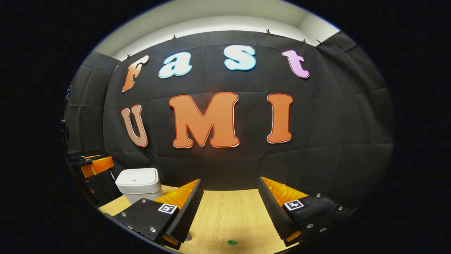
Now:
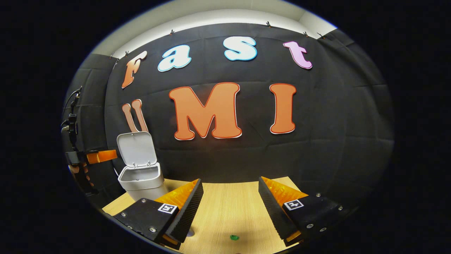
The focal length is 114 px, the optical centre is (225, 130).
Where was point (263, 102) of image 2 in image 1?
[260, 112]
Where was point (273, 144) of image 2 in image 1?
[270, 153]
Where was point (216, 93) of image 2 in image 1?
[215, 102]
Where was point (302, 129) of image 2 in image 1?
[298, 139]
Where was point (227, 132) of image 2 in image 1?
[224, 141]
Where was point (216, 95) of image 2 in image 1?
[215, 104]
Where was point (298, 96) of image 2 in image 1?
[295, 106]
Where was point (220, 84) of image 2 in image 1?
[219, 94]
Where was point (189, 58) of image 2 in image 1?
[190, 66]
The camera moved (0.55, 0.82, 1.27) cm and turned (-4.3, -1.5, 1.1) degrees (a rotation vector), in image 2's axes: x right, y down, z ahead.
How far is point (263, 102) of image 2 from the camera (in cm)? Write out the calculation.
In image 1: (260, 112)
Lens distortion: too large to triangulate
Depth by eye ≈ 54.9 cm
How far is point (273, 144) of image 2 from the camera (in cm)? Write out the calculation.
In image 1: (270, 153)
Lens distortion: too large to triangulate
Depth by eye ≈ 59.5 cm
